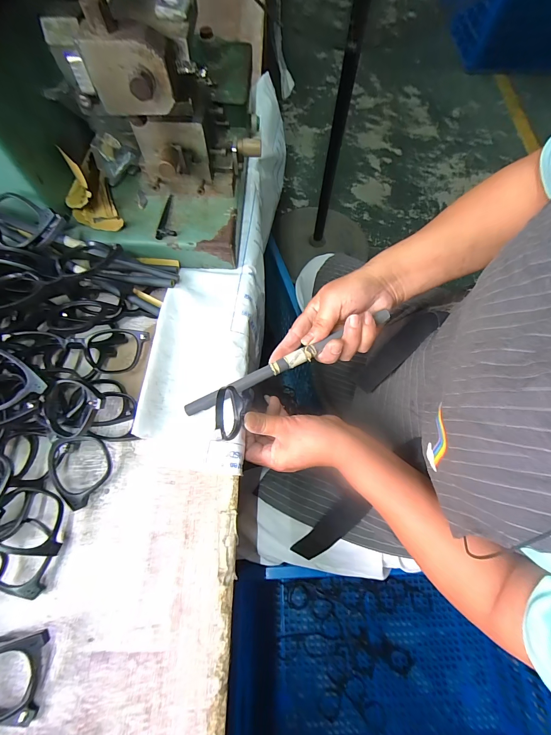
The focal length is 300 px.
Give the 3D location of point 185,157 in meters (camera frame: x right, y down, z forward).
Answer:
(-0.097, -0.226, 0.326)

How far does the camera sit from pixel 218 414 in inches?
9.39

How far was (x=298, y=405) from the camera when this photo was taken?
0.537 m

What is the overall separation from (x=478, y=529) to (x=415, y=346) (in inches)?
9.13

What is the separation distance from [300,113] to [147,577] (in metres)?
2.294

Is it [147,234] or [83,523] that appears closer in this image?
[83,523]

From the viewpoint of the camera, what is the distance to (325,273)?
59.0cm

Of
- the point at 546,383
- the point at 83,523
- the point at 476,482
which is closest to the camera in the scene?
the point at 546,383

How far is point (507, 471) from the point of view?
174 millimetres

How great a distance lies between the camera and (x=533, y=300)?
0.613 feet

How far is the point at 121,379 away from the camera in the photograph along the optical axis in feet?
1.053

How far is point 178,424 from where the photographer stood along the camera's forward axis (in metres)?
0.302

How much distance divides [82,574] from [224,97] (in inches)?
22.35

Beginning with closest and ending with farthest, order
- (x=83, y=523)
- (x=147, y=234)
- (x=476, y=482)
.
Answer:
1. (x=476, y=482)
2. (x=83, y=523)
3. (x=147, y=234)

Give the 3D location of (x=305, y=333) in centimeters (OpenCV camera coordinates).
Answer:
(3.1, -3.6, 31.7)

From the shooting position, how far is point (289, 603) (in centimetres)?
84.5

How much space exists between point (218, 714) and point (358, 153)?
6.786ft

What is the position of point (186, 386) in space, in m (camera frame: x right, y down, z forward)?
(-0.093, 0.020, 0.315)

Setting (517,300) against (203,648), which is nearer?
(517,300)

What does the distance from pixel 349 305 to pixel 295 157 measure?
65.91 inches

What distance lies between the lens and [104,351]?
1.078ft

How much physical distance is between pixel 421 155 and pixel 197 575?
6.853 ft
